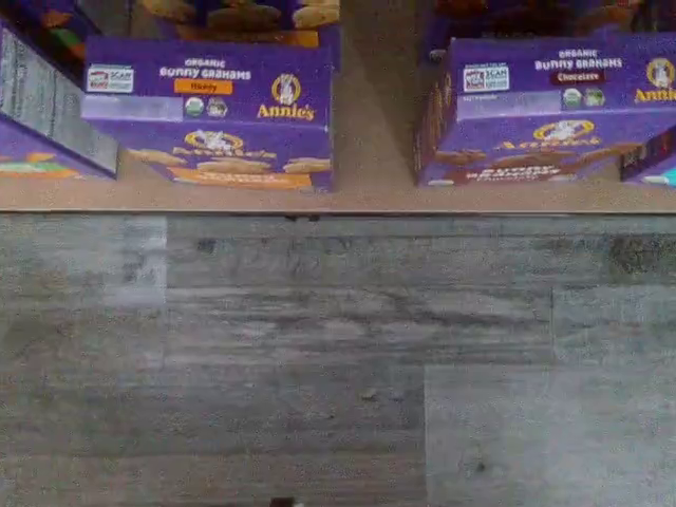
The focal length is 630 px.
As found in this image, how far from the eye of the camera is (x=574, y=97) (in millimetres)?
353

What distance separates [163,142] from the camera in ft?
1.287

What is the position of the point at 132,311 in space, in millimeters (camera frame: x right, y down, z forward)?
(-206, 44, 613)

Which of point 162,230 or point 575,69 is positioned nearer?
point 575,69

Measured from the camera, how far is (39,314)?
612 millimetres

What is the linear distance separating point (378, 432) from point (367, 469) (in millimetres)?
36

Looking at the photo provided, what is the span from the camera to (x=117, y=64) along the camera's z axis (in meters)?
0.353

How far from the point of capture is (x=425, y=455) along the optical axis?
60.5 cm

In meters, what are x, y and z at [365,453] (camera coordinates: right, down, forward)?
(0.018, 0.179, 0.605)

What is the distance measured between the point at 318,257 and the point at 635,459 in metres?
0.357

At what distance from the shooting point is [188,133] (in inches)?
14.63

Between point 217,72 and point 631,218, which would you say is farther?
point 631,218

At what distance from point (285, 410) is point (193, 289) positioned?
14.5 cm

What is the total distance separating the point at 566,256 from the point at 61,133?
45.5 centimetres

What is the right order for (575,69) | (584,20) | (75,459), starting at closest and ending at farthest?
(575,69)
(584,20)
(75,459)

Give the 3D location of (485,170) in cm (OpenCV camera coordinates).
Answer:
(10.5, -7.2, 48.4)

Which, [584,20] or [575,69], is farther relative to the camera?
[584,20]

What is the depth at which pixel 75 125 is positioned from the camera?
0.455 meters

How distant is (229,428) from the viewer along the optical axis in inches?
23.83

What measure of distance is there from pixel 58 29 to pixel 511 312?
1.468 ft

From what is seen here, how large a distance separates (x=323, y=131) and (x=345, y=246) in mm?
269

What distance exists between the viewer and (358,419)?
607 mm

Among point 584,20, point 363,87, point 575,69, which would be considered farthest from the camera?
point 363,87
